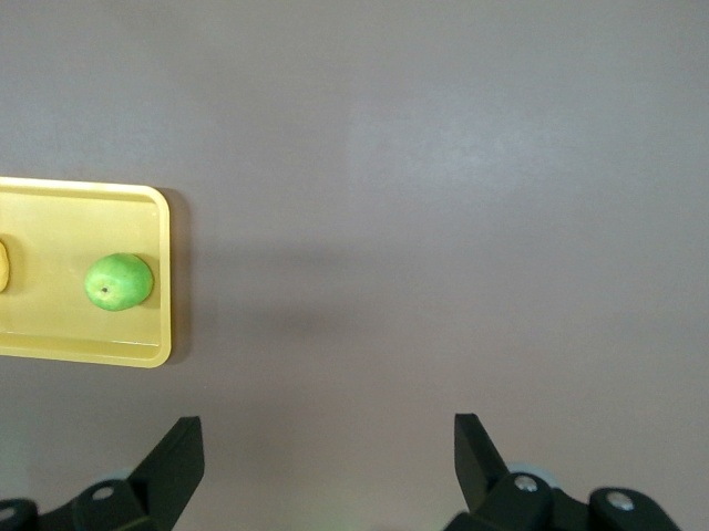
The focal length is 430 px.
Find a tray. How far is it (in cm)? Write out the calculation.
Location: (60, 226)
Edge pixels: (85, 183), (85, 361)
Span in the image = 361 - 183 = 178 px
Physical span ≈ 26.0 cm
Distance = focal length · physical span / span in the image = 430 · 26.0 / 178 = 62.8 cm
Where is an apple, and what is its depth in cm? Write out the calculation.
Location: (119, 279)
Edge pixels: (105, 257), (130, 306)
Span in the image = √((130 - 105)² + (306 - 257)²) = 55 px
Physical span ≈ 7.3 cm
Distance = focal length · physical span / span in the image = 430 · 7.3 / 55 = 57.1 cm
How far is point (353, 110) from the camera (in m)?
0.57
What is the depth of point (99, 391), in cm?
67.3
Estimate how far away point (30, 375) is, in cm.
67.8
